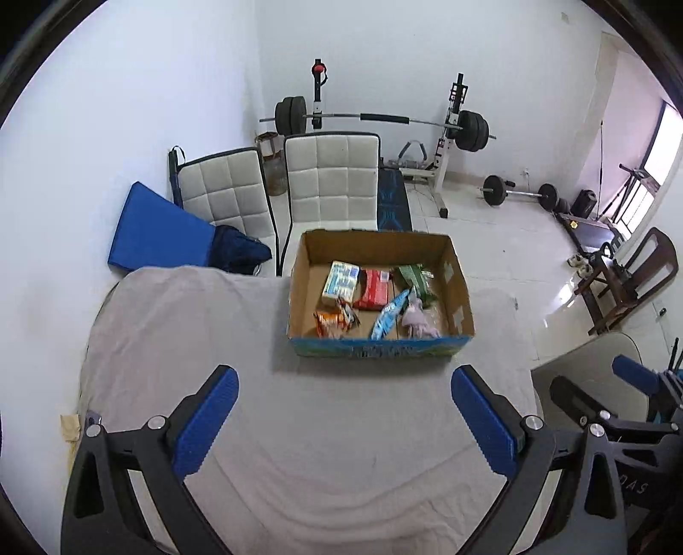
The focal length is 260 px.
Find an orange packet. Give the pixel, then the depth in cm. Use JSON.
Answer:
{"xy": [331, 322], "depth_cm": 48.7}

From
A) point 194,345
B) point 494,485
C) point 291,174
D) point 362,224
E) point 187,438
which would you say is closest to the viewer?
point 187,438

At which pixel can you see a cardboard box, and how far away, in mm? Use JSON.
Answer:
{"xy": [459, 295], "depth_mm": 496}

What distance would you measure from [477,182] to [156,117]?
8.348ft

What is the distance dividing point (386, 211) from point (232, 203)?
0.989 meters

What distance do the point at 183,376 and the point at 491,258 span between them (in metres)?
1.854

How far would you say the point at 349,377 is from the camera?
486mm

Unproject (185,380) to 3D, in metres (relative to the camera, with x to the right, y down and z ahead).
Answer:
(-0.332, 0.190, 0.455)

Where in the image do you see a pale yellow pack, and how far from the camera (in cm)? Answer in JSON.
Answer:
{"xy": [340, 282], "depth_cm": 54.5}

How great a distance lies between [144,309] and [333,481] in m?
0.604

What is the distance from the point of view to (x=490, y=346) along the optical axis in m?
0.519

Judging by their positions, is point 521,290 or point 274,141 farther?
point 274,141

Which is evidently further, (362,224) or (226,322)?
(362,224)

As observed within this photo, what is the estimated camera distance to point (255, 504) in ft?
1.074

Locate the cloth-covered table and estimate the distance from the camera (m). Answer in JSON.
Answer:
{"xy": [179, 342], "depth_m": 0.503}

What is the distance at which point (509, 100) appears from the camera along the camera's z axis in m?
1.408

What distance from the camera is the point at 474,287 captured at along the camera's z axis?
1.997ft

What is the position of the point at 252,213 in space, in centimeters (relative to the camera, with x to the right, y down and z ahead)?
(-39.2, -32.8, 103.9)

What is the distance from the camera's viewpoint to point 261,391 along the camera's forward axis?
460 millimetres

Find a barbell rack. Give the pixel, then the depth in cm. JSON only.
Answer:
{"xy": [380, 118], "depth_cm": 147.7}

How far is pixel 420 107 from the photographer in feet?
5.297

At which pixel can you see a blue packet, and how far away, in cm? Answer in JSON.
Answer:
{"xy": [389, 316], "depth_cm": 53.0}

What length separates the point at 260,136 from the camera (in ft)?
5.529
